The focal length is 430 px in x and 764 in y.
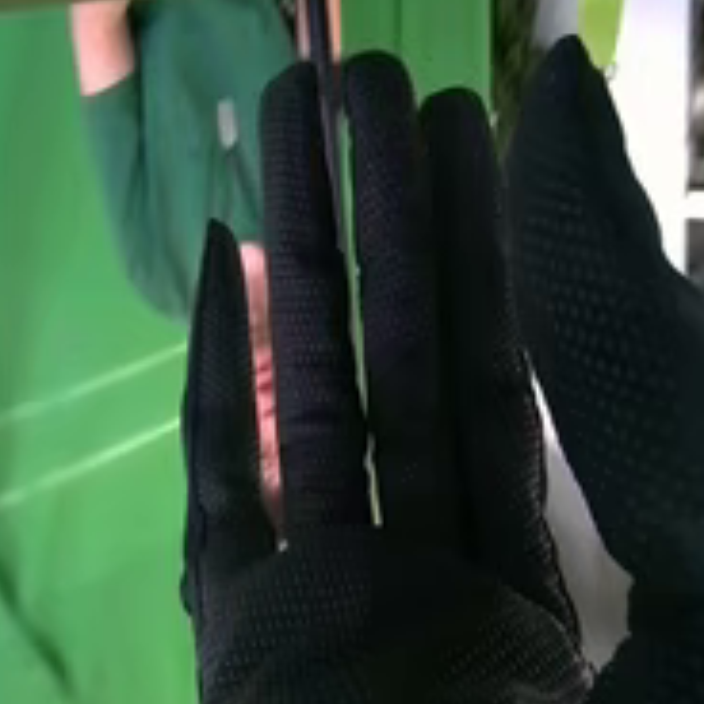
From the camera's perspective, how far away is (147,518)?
1.218 metres

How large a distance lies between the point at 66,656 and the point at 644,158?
112.32 inches

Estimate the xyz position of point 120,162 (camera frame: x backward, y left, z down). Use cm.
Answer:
(-72.9, 38.1, -17.7)

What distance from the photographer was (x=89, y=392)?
3.707 ft

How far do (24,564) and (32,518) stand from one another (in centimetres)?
6.9

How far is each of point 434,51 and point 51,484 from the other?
1244 mm

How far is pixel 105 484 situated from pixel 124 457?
60 millimetres

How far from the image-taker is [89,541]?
46.16 inches

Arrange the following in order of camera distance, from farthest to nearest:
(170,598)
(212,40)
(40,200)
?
(170,598), (40,200), (212,40)

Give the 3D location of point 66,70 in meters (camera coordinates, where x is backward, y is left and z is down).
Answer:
(-1.034, 0.665, -0.371)

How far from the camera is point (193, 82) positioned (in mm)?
730

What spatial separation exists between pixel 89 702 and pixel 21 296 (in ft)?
2.082

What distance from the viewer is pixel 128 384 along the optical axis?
1.161 m

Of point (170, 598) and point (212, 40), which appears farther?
point (170, 598)

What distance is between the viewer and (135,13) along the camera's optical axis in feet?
2.373

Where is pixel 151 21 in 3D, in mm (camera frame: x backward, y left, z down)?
(-718, 328, -306)

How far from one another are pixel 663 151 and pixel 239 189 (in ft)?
8.586

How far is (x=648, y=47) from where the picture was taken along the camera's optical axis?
222.7 centimetres

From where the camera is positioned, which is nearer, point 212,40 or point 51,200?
point 212,40

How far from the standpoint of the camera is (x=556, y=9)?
2134 millimetres

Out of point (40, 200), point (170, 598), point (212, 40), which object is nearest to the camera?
point (212, 40)

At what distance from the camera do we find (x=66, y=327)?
3.592 feet
